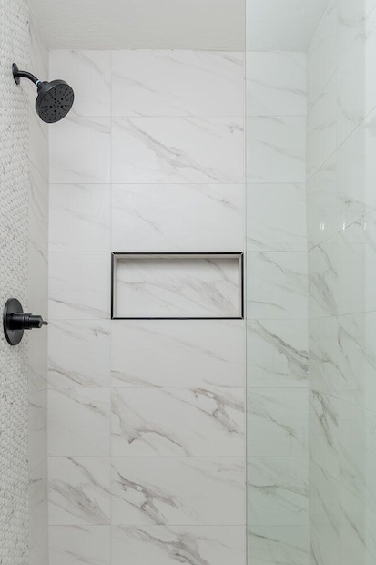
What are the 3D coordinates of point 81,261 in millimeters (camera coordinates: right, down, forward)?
(-449, -80, 1991)

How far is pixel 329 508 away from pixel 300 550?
0.11 m

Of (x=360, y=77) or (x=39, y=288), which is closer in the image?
(x=360, y=77)

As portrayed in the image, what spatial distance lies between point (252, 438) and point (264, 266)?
37 cm

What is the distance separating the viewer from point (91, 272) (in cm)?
199

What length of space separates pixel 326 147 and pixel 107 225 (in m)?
1.18

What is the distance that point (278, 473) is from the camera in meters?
0.93

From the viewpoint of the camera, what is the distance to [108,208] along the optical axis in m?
2.02

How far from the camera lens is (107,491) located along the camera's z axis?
6.13 feet

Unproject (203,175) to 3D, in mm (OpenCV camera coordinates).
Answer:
(66, -443, 2037)

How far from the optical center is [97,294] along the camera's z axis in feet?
6.48

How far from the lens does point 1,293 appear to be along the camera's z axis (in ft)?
4.84

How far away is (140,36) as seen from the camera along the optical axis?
6.62 feet

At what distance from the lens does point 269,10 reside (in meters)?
1.03

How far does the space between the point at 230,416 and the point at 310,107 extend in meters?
1.29

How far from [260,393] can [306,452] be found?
15 centimetres

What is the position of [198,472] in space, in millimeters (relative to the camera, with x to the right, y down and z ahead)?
(46, 801, 1880)

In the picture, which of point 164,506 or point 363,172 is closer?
point 363,172

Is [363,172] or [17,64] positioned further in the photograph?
[17,64]

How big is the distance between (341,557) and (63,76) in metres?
2.05

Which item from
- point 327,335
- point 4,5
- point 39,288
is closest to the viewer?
point 327,335

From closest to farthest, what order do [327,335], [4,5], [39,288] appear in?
[327,335] < [4,5] < [39,288]

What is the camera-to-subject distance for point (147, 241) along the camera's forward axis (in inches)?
78.8
